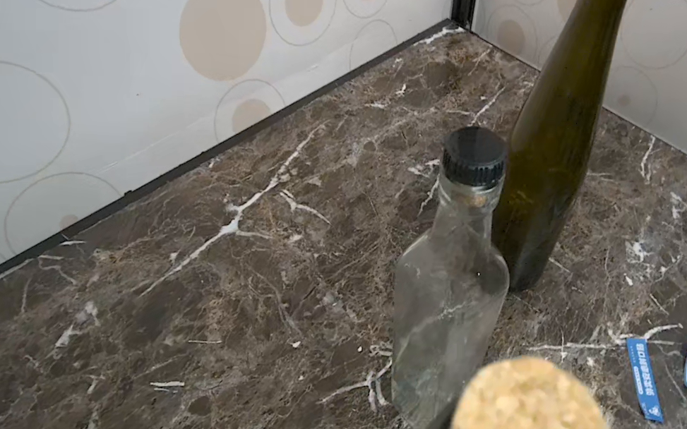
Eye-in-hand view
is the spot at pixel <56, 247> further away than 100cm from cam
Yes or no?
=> No.
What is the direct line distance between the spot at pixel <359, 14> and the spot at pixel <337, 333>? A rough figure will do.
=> Roughly 45cm.
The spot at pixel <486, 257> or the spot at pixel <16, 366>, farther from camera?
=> The spot at pixel <16, 366>.
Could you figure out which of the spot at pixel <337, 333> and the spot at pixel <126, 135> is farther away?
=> The spot at pixel <126, 135>.
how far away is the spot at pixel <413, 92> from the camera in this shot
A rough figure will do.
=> Roughly 68cm.
